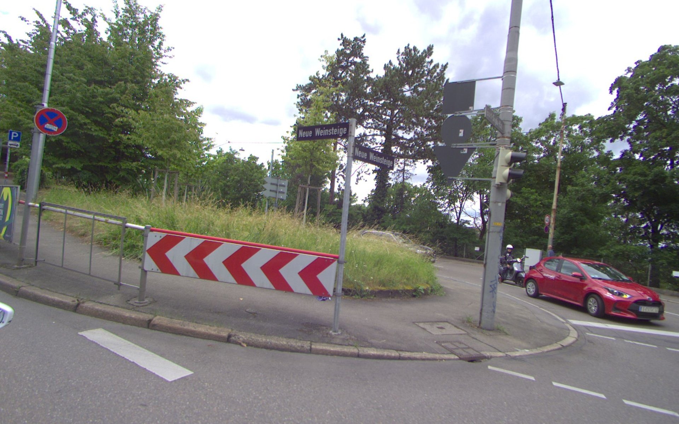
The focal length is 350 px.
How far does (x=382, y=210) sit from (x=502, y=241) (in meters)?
24.1

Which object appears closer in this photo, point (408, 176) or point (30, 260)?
point (30, 260)

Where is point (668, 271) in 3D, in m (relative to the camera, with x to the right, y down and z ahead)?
(17.04, 2.52, 18.17)

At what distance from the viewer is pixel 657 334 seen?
822 cm

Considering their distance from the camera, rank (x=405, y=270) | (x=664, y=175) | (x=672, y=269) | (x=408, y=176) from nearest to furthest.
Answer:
(x=405, y=270) < (x=664, y=175) < (x=672, y=269) < (x=408, y=176)

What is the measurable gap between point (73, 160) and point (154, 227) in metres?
14.0

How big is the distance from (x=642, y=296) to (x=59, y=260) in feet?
43.2

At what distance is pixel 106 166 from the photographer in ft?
59.6

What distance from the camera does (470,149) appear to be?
6609mm

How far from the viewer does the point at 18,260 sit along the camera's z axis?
585 centimetres

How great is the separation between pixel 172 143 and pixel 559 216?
23187 mm

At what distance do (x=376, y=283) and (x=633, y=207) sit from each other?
872 inches

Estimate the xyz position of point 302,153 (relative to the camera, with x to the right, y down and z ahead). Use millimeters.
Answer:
(-1166, -1956, 10482)

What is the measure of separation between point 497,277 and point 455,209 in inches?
797

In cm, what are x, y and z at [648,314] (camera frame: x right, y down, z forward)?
(807, 235, 916)

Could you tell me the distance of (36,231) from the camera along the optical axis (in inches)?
345

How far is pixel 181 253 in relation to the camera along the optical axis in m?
4.52

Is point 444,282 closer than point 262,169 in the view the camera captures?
Yes

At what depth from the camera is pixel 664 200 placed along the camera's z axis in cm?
1766

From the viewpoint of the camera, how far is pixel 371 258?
25.9 ft

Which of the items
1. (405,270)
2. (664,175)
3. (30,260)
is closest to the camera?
(30,260)

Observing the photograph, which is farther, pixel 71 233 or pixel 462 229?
pixel 462 229

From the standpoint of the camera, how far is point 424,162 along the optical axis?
35098 mm
